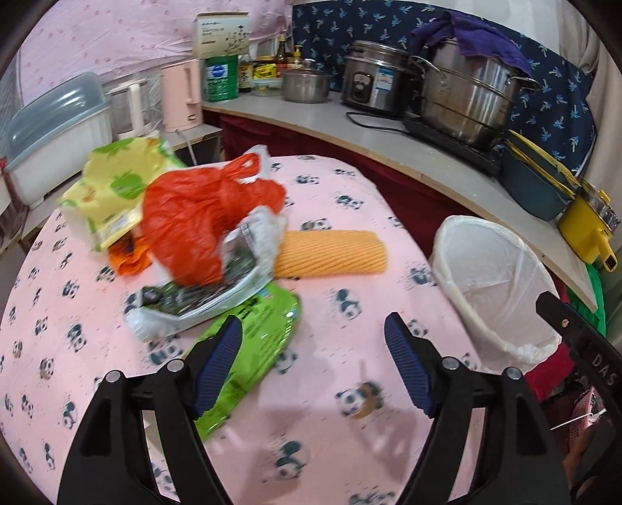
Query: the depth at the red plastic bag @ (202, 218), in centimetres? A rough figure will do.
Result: 18cm
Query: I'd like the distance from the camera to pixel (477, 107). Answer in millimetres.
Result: 395mm
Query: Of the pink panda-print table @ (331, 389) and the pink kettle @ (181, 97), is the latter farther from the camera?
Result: yes
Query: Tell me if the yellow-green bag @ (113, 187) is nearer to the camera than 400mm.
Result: yes
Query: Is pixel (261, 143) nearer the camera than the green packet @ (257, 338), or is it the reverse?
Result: the green packet @ (257, 338)
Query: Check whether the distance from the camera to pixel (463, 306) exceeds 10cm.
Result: yes
